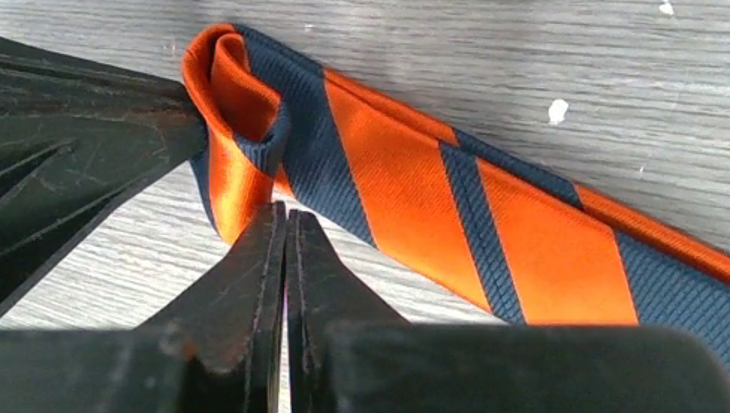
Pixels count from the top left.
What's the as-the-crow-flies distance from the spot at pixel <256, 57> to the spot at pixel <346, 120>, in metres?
0.03
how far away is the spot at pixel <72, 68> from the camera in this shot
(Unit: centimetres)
14
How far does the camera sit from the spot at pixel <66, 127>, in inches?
5
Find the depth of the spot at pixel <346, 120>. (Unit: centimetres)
16
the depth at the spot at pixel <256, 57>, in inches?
6
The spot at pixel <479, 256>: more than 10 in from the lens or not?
no
